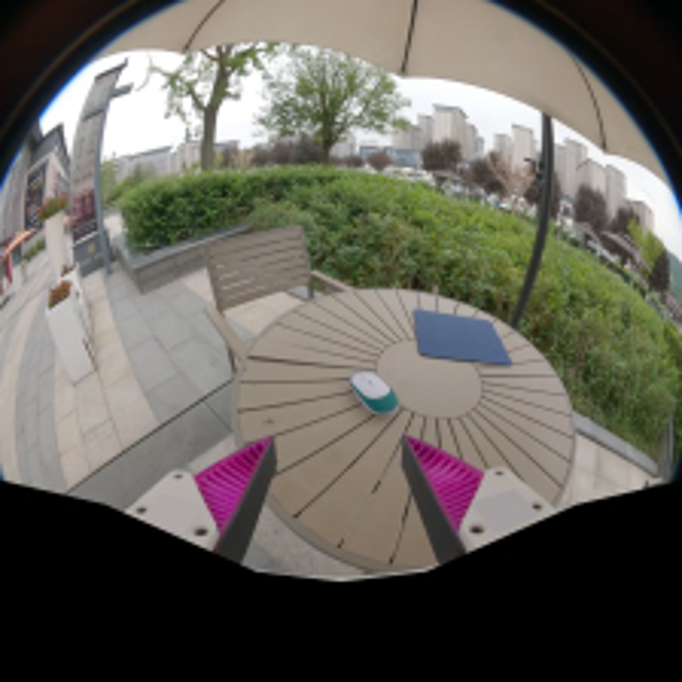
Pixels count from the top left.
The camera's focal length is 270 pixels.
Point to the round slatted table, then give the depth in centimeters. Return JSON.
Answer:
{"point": [336, 458], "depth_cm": 37.4}
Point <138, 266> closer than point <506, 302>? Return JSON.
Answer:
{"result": false}
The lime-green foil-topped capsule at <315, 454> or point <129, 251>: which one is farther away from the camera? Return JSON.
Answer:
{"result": null}
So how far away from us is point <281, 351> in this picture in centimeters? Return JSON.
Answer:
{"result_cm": 56.5}
